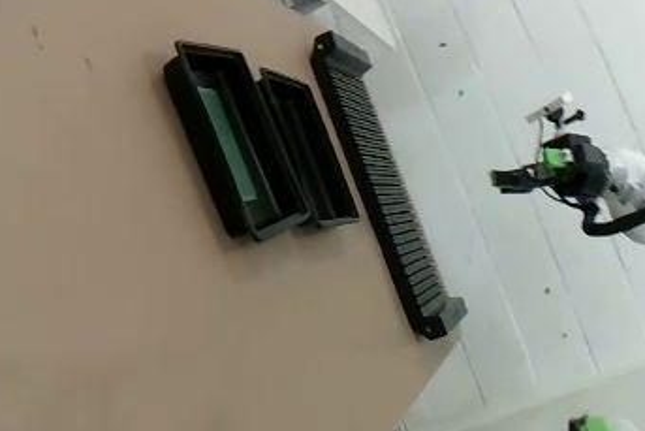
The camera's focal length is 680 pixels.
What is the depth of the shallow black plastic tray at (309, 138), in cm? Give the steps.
Physical span ≈ 19.0 cm
Edge pixels: (279, 73), (339, 224)
Span in pixels = √((339 - 279)² + (224 - 73)²) = 162 px
Distance = focal length × physical span / span in pixels = 680 × 19.0 / 162 = 79.8 cm
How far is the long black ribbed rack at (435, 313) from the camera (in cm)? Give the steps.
Physical span ≈ 47.2 cm
Edge pixels: (326, 32), (444, 334)
Span in pixels = √((444 - 326)² + (334 - 32)²) = 324 px
Distance = focal length × physical span / span in pixels = 680 × 47.2 / 324 = 99.1 cm
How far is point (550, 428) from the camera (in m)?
2.075
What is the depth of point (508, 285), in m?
2.135
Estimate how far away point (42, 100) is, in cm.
40.4
